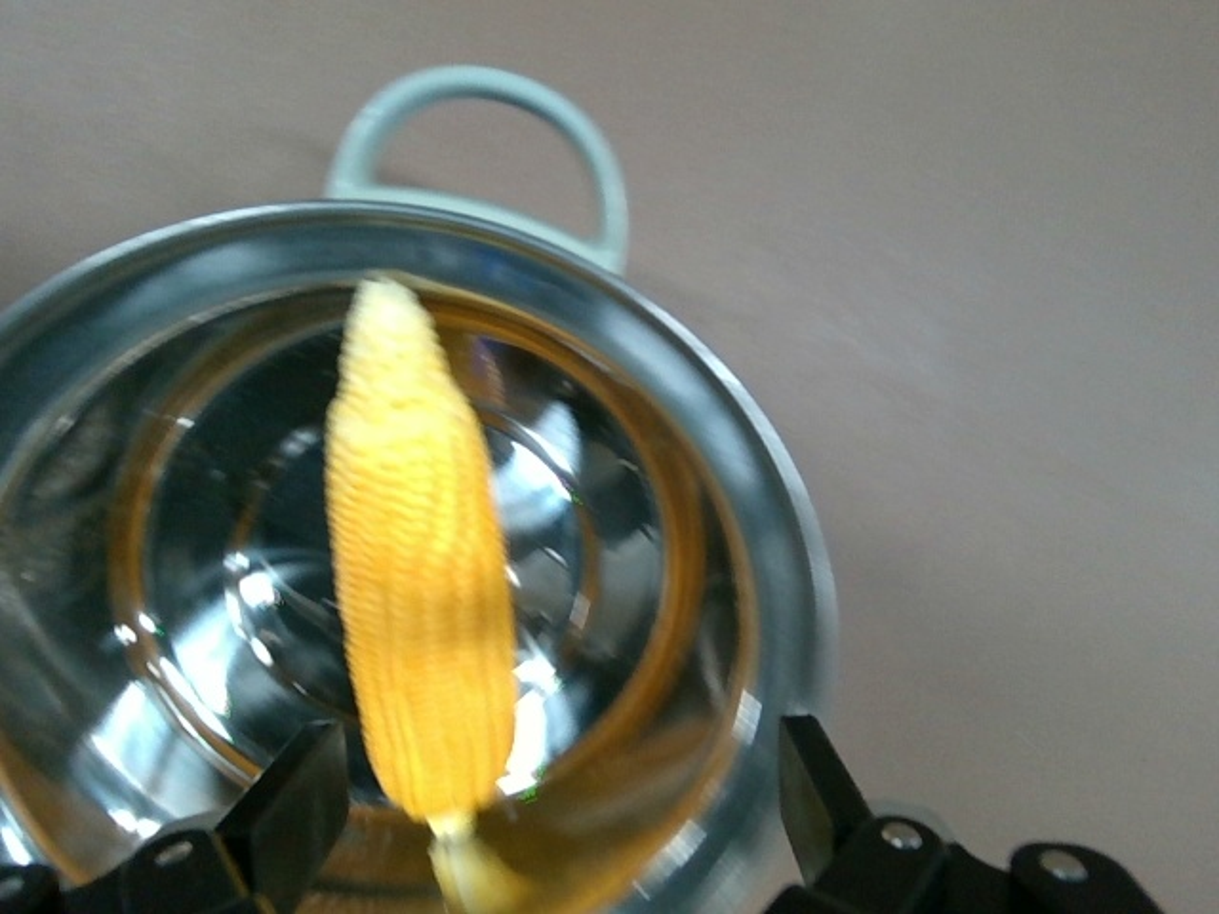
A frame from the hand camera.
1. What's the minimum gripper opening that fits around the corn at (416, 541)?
4.7 centimetres
